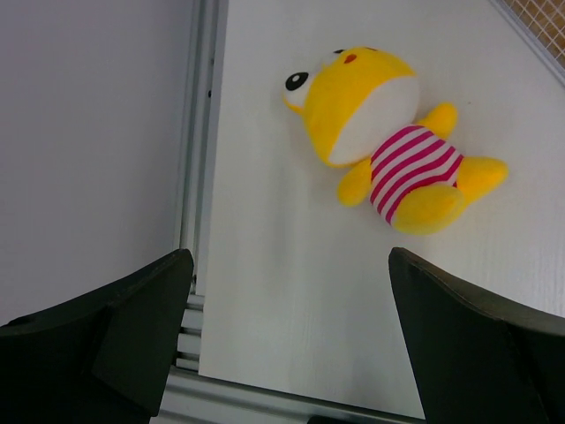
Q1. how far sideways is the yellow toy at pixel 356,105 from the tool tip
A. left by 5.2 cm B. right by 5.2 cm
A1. B.

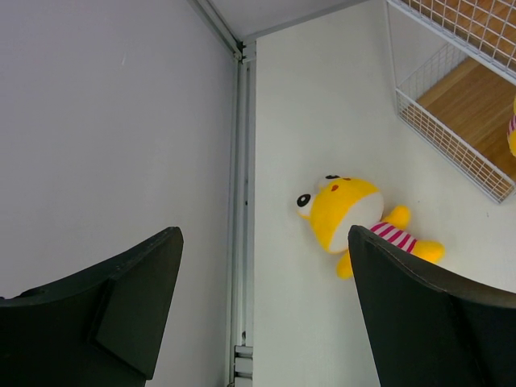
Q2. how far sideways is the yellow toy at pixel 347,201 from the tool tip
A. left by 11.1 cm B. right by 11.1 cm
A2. B.

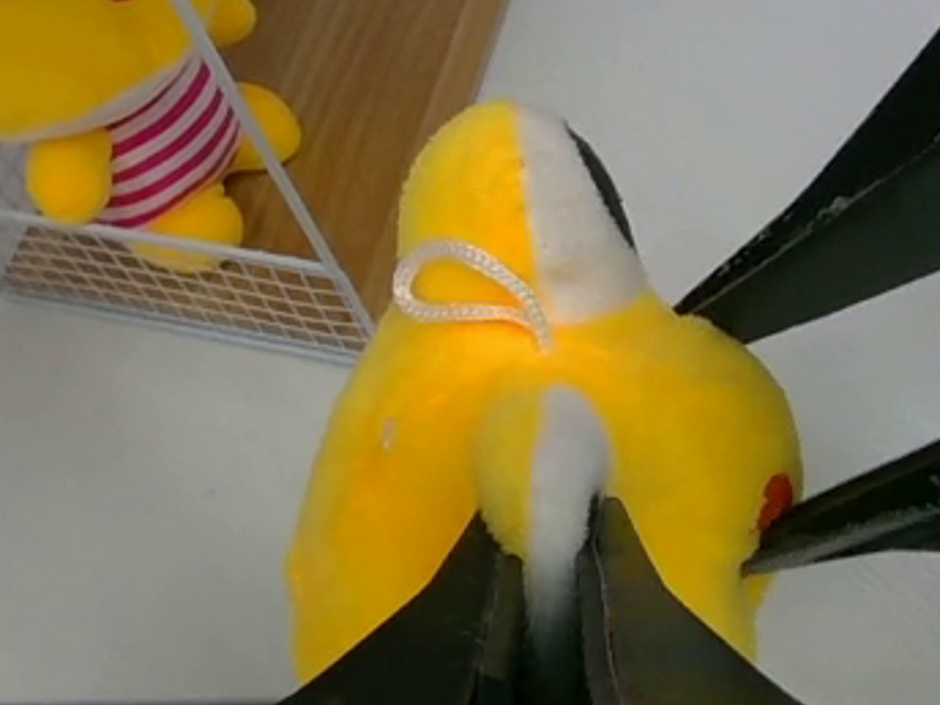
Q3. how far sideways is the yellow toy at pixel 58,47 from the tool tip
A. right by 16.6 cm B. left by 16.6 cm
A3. B.

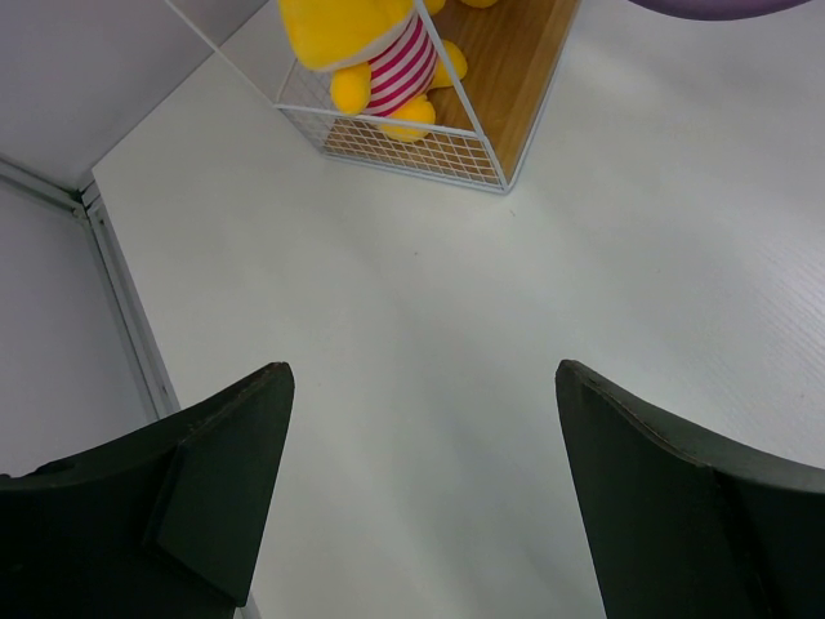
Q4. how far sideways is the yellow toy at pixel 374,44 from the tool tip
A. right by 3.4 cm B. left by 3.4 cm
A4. B.

